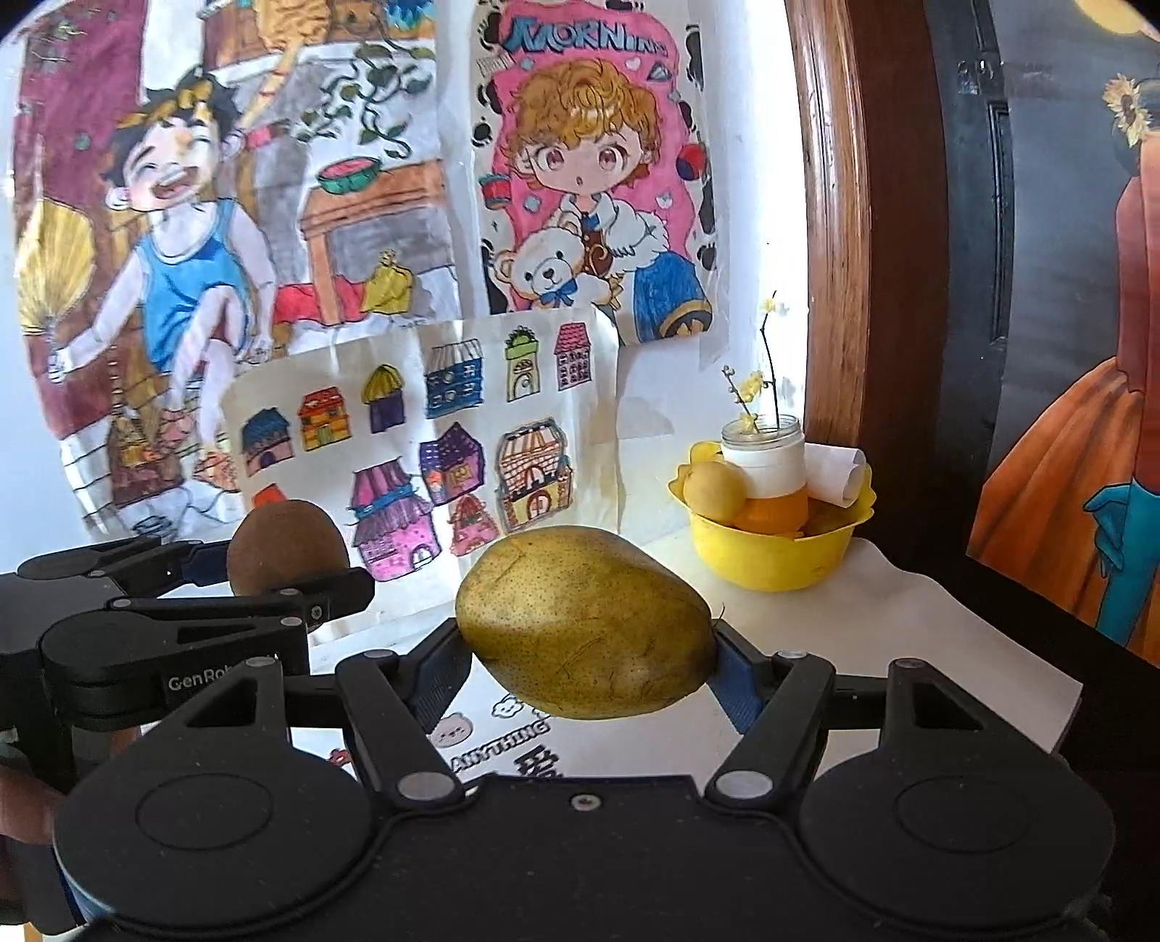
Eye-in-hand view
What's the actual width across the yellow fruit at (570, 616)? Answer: Probably around 0.059 meters.
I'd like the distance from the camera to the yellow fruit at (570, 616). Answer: I'd estimate 0.115 meters.
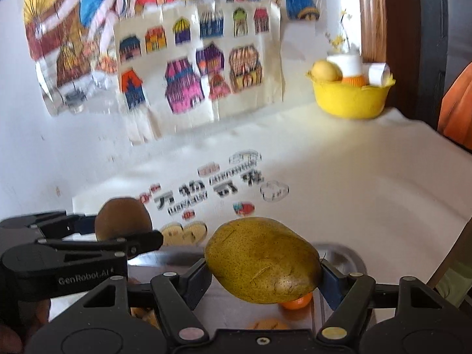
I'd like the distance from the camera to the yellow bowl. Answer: I'd estimate 0.466 meters.
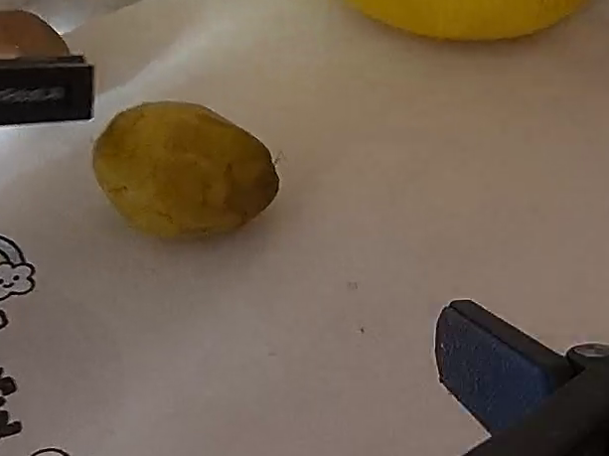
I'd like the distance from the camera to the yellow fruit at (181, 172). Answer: I'd estimate 0.277 meters.
